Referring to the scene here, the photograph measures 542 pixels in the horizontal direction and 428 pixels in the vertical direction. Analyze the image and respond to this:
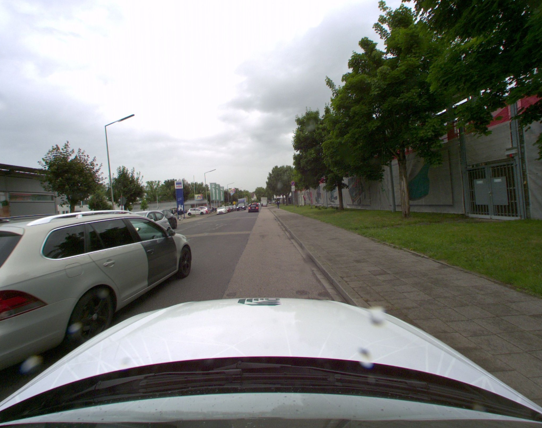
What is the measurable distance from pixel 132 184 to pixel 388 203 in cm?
2492

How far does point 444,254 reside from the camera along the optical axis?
17.8 ft

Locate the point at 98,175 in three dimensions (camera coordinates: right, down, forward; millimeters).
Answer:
(-13050, -2844, 18456)

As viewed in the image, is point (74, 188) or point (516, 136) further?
point (74, 188)

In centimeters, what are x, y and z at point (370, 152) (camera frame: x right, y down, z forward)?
(468, -289, 1234)

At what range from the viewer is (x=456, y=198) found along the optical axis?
1199 cm

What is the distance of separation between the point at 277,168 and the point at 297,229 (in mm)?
55506

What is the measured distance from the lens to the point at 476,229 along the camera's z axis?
755 centimetres

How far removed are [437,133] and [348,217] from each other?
6235mm

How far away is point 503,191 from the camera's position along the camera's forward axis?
970 cm

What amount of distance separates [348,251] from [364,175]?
7021 mm

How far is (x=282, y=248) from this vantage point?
843cm

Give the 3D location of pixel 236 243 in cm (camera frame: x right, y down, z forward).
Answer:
(-130, 107, 955)

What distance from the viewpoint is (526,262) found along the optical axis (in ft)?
14.5

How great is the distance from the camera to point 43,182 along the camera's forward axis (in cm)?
1862

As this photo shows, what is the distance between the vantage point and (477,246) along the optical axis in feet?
18.7

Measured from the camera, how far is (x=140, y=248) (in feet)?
12.3

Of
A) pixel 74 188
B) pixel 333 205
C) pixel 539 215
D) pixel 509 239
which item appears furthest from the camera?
pixel 333 205

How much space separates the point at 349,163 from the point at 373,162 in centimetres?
120

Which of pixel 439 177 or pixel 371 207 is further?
pixel 371 207

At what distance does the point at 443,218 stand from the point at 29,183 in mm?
25529

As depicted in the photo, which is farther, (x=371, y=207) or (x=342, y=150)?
(x=371, y=207)

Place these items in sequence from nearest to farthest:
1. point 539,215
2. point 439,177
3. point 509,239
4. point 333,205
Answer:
point 509,239, point 539,215, point 439,177, point 333,205
